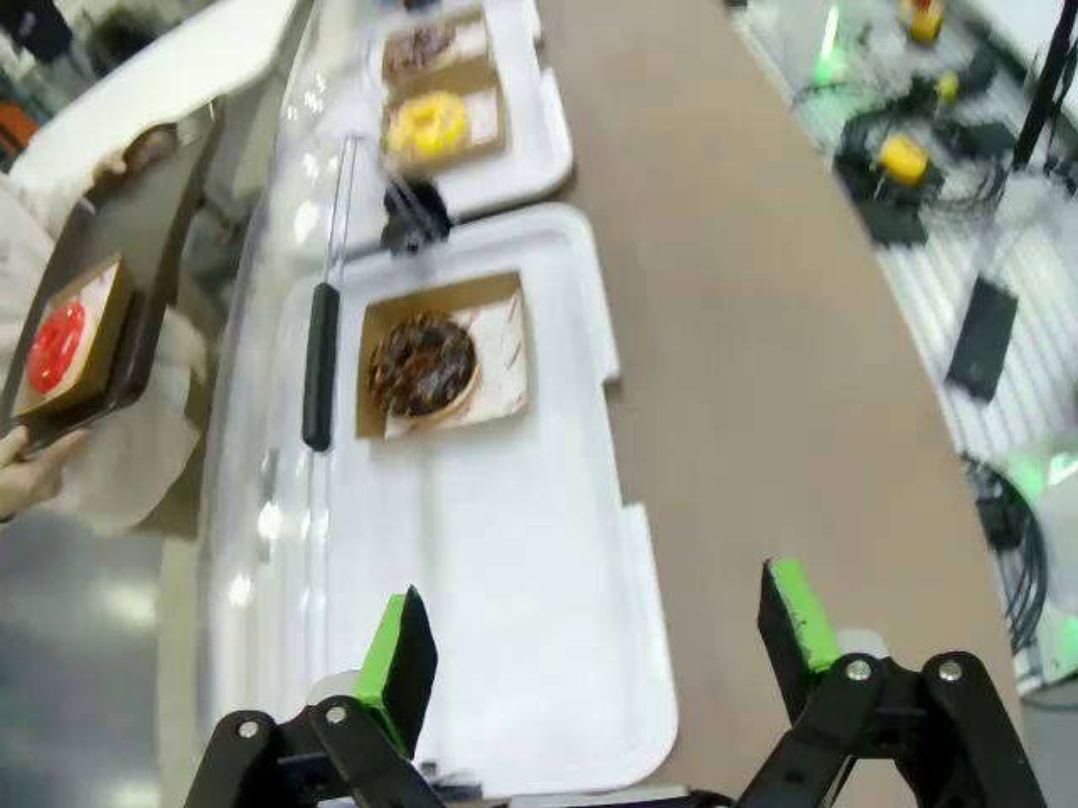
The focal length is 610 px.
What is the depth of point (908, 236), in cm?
60.2
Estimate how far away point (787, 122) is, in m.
0.538
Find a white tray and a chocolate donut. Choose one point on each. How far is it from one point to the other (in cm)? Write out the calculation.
White tray: pixel (502, 517), depth ≈ 43.9 cm
Chocolate donut: pixel (425, 362), depth ≈ 47.4 cm
Difference in the image plane ≈ 13.2 cm
Depth difference = 47.4 - 43.9 = 3.5 cm
Straight-line distance = √(difference in the image plane² + depth difference²) = √(13.2² + 3.5²) = 13.7 cm
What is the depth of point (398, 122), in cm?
61.5
